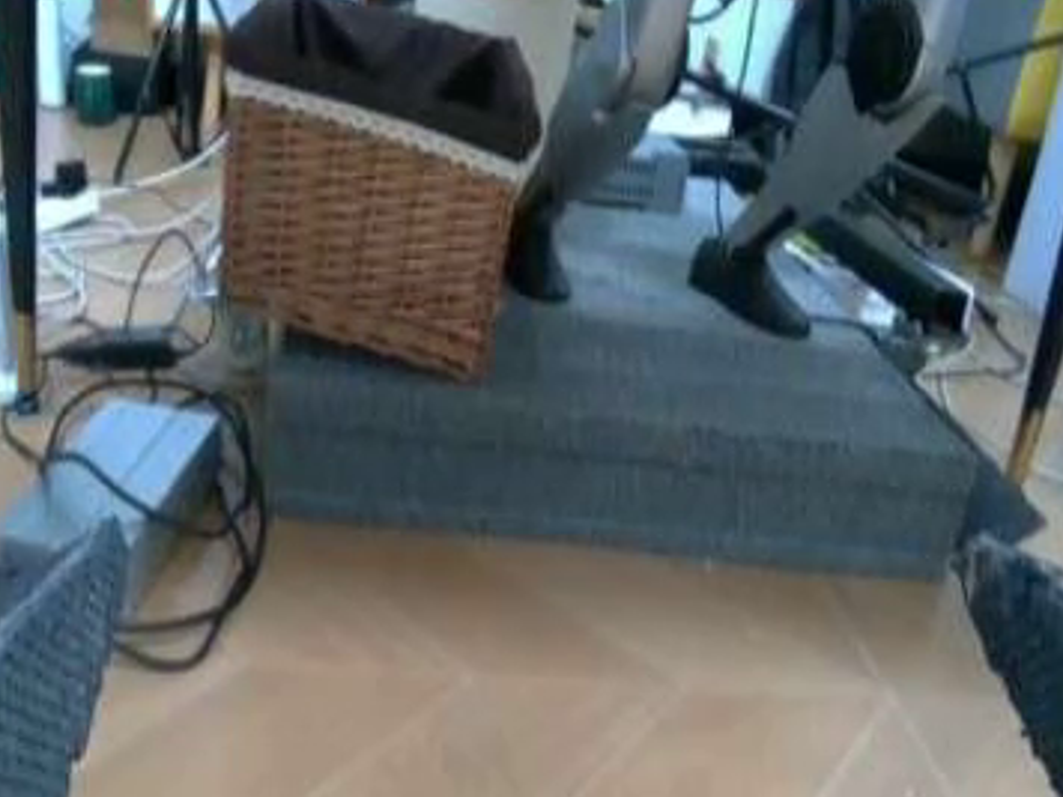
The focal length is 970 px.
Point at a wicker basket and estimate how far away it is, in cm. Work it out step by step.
Pixel: (365, 222)
Endpoints: (225, 188), (500, 271)
Span in the image = sqrt((500 - 225)^2 + (271 - 188)^2) = 287 px
True span: about 28.6 cm
Distance = focal length * true span / span in the image = 970 * 28.6 / 287 = 96.7 cm
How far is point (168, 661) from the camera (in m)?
0.847
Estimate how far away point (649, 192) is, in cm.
167.1
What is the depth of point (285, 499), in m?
1.041
